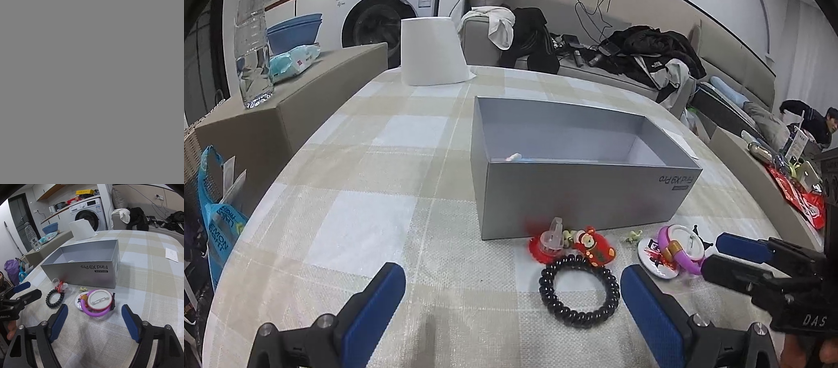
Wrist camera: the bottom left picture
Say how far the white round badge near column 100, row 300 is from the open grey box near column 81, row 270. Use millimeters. I get 64 mm.
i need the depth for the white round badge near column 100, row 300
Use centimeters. Estimated at 13.8 cm.
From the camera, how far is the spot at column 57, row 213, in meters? The depth is 1.404 m.
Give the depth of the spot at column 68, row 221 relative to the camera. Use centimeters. Maybe 144.7 cm.
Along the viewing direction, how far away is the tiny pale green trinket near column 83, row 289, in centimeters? Depth: 17.6 cm.
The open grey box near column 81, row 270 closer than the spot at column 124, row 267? Yes
